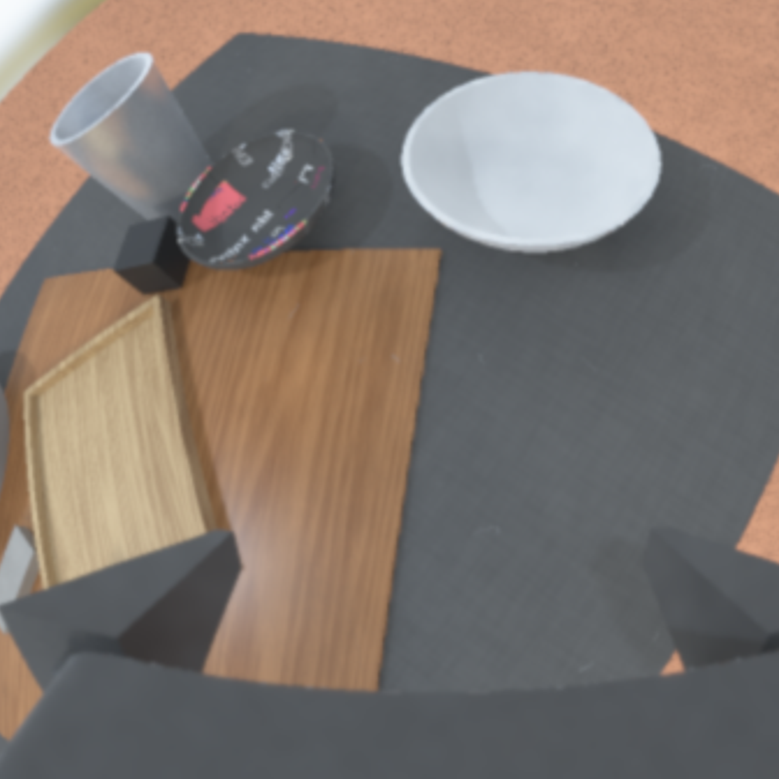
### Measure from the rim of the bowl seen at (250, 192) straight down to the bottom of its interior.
0.019 m.

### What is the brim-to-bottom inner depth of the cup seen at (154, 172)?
0.089 m.

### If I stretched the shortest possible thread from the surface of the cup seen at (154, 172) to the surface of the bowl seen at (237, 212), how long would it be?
0.019 m.

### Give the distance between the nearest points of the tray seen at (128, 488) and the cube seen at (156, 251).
0.007 m.

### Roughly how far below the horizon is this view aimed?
65 degrees.

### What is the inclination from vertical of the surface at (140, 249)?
89 degrees.

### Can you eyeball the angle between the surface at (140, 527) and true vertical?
90 degrees.

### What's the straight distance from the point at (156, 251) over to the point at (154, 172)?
0.057 m.

